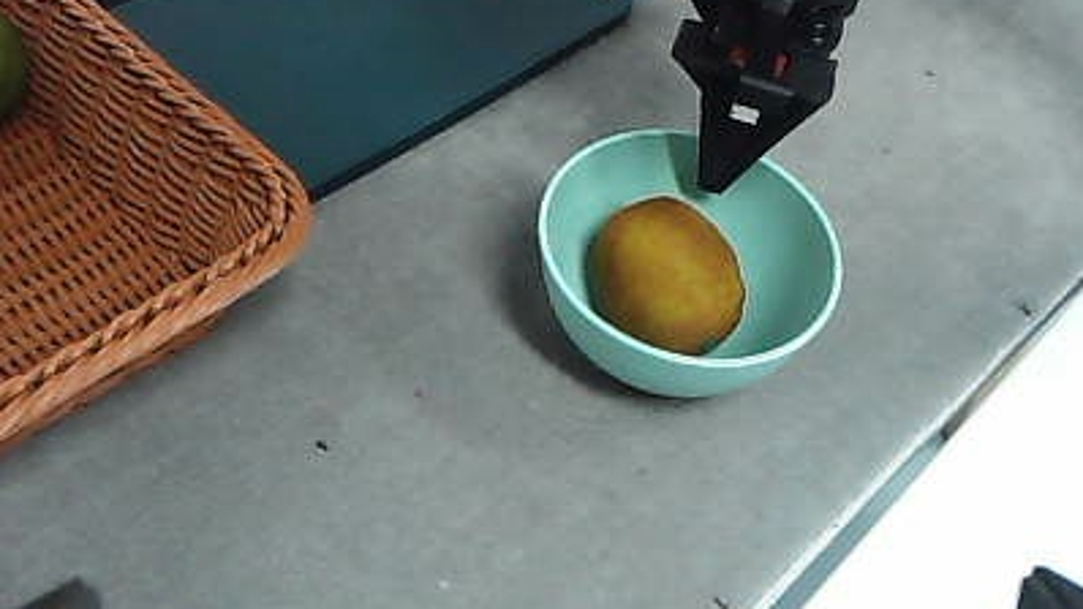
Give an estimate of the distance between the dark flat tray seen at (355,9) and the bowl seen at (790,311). 0.275 metres
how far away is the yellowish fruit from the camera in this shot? 0.483 metres
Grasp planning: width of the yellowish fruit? 0.067 metres
